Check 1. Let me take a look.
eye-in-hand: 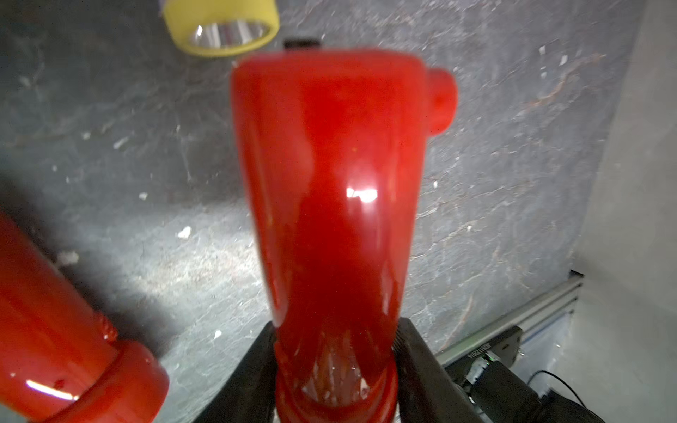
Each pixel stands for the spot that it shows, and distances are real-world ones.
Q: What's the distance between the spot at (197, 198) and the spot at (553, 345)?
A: Between the spot at (197, 198) and the spot at (553, 345), the distance is 681 mm.
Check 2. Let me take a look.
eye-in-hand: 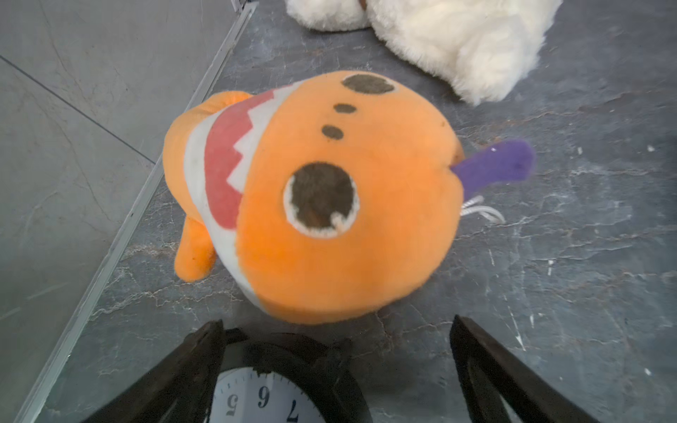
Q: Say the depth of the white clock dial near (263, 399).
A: From the lens, the white clock dial near (263, 399) is about 101 mm away.
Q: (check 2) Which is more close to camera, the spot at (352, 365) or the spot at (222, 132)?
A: Looking at the spot at (352, 365) and the spot at (222, 132), the camera sits closer to the spot at (222, 132).
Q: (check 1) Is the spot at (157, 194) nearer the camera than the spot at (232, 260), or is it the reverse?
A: Between the spot at (157, 194) and the spot at (232, 260), the one more in the foreground is the spot at (157, 194).
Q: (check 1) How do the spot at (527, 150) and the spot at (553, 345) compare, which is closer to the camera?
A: Comparing the spot at (527, 150) with the spot at (553, 345), the nearer to the camera is the spot at (527, 150).
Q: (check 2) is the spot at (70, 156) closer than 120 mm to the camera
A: no
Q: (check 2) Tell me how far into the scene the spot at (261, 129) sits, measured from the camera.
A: The estimated depth of the spot at (261, 129) from the camera is 92 mm.
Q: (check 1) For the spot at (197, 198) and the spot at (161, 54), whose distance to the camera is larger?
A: Of the spot at (197, 198) and the spot at (161, 54), the one sitting further away is the spot at (197, 198).
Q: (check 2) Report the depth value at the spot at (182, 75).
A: The range from the camera to the spot at (182, 75) is 301 mm.
